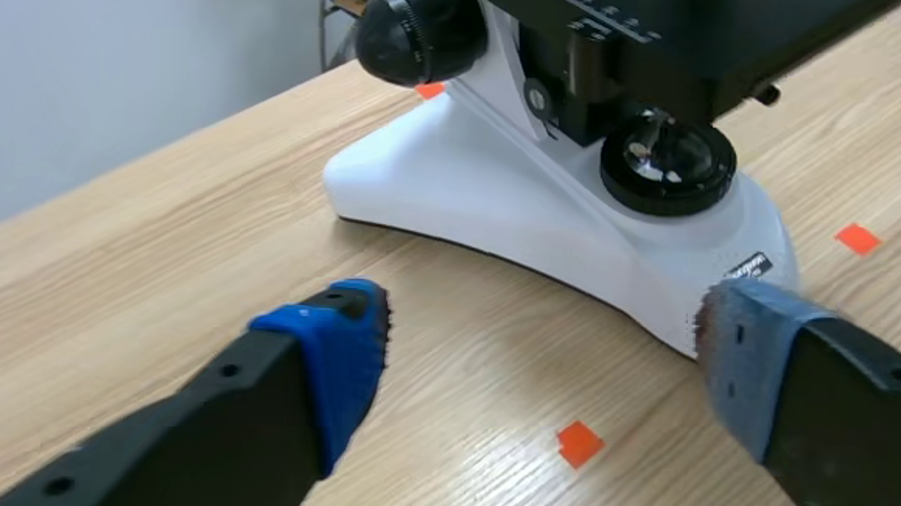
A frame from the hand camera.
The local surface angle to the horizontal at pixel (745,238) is 27°.
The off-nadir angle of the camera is 42°.
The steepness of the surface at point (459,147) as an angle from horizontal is 16°.
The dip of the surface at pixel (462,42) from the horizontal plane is 87°.
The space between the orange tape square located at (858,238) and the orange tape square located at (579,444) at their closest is 19.4 cm.
